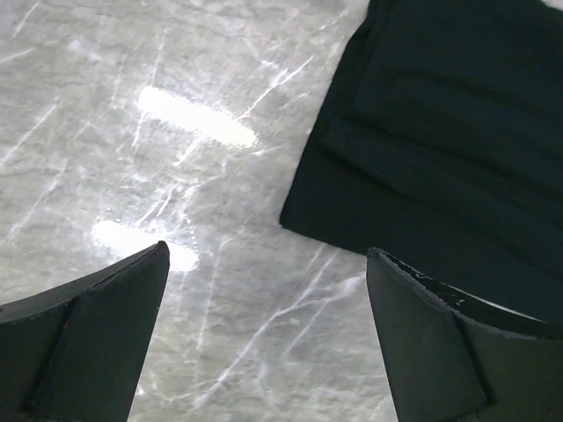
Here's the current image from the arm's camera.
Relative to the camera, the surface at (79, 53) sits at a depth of 24.3 centimetres.
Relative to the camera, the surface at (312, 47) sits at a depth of 26.2 centimetres.
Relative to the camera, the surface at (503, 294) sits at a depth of 30.6 centimetres.
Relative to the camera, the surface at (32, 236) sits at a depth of 25.6 centimetres.
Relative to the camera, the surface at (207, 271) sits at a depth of 27.5 centimetres.
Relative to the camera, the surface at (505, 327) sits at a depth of 6.7 centimetres.
